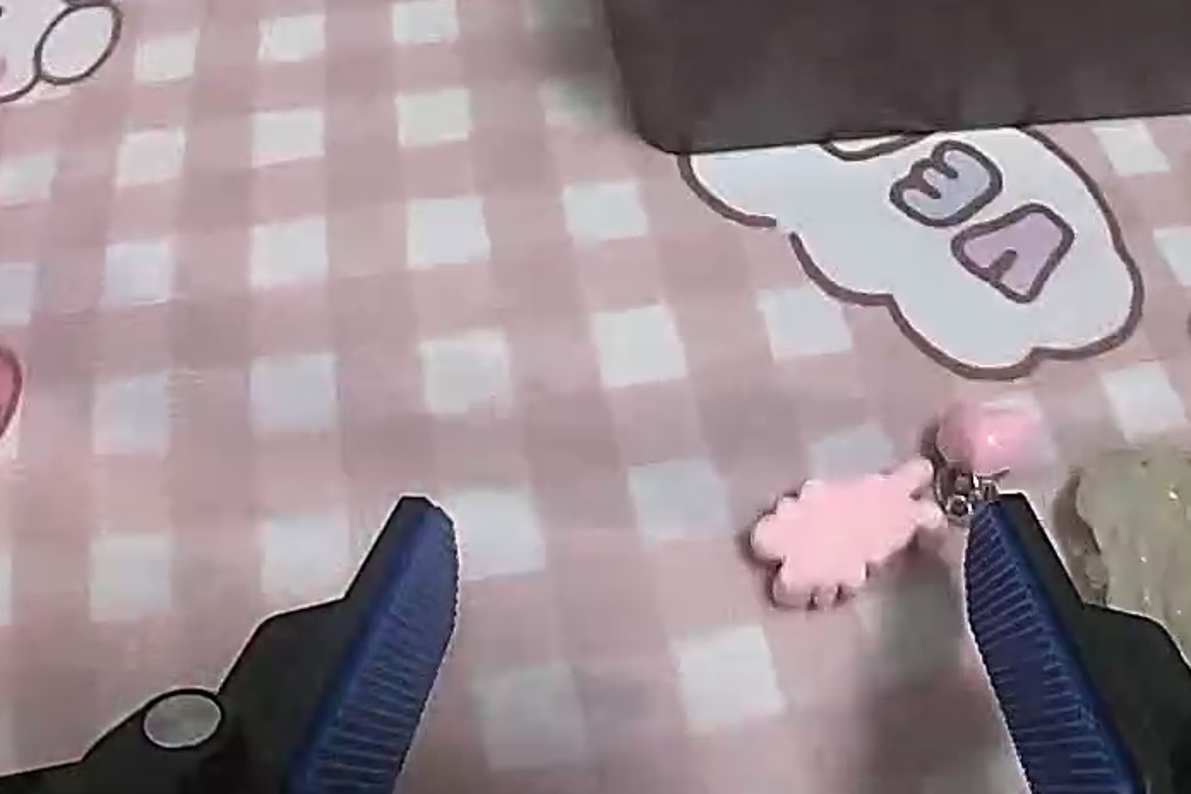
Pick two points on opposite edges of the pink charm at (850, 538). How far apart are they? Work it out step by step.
Physical size ≈ 1.4 cm
Edge pixels: (835, 481), (863, 585)
Size in pixels = √((863 - 835)² + (585 - 481)²) = 108 px
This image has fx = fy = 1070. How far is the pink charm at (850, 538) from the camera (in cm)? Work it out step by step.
Distance from the camera = focal length · physical size / size in pixels = 1070 · 1.4 / 108 = 13.9 cm
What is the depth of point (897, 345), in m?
0.155
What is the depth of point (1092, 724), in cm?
7.7
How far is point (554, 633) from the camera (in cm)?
12.3
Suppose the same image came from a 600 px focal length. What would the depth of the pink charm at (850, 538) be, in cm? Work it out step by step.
Distance from the camera = focal length · physical size / size in pixels = 600 · 1.4 / 108 = 7.8 cm
